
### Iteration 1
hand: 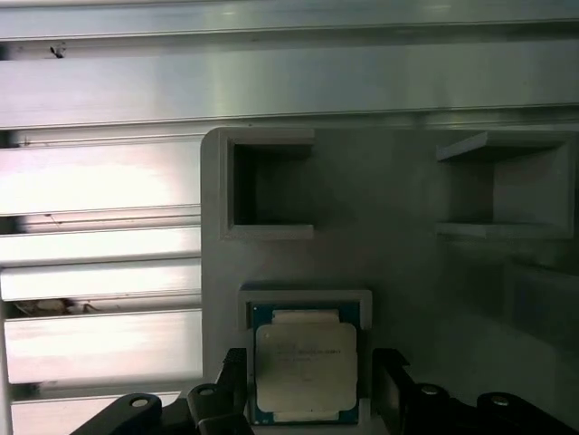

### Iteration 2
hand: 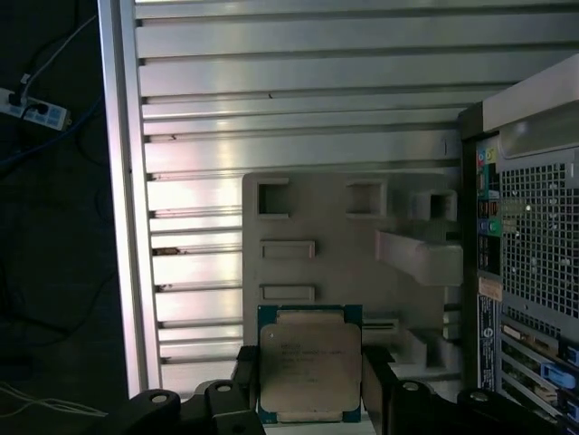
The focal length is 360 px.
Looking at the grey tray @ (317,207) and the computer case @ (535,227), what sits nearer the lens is the computer case.
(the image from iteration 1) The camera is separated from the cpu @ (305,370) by 15.1 cm.
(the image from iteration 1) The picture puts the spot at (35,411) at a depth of 17.0 cm.
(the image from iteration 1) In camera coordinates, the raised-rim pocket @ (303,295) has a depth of 15.3 cm.
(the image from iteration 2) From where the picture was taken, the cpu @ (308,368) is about 15.0 cm away.
